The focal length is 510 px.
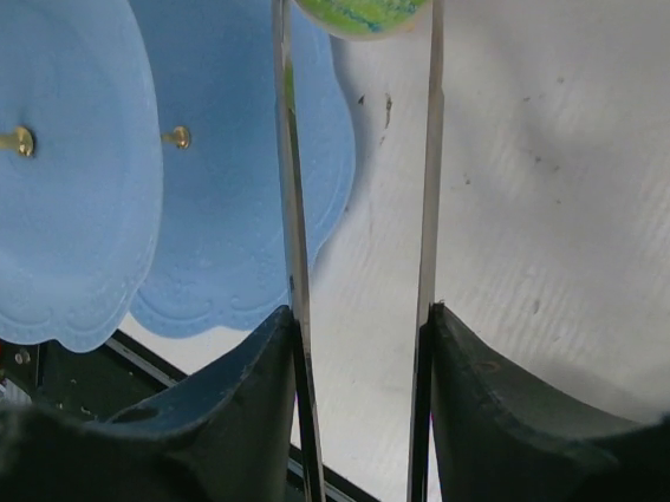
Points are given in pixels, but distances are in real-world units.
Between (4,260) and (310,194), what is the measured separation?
166 mm

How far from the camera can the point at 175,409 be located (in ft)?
0.25

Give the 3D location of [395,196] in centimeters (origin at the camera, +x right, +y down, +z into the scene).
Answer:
(3.3, -3.0, 27.8)

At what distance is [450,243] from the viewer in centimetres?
26.8

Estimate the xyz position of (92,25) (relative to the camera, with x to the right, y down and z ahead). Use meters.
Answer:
(-0.096, -0.090, 0.209)

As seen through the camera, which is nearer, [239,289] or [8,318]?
[8,318]

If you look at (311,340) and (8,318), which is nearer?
(8,318)

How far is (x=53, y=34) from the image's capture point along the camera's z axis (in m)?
0.23

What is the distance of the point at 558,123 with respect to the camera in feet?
0.75

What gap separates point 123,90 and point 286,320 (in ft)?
0.44

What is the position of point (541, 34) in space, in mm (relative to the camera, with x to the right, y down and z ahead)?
(94, -98, 225)

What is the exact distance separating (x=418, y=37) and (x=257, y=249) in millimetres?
157

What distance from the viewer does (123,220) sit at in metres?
0.23

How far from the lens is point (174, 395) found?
0.09m

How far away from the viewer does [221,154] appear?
325 mm

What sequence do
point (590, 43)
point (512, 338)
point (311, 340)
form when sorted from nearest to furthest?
1. point (590, 43)
2. point (512, 338)
3. point (311, 340)

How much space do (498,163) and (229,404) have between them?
0.675 feet

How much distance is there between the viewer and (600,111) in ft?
0.72

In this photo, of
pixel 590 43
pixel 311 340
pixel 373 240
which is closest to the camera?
pixel 590 43

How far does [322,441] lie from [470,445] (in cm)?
28.2

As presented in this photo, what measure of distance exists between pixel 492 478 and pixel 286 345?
0.06 m

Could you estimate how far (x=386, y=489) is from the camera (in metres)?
0.32

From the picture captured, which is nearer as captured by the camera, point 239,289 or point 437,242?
point 437,242
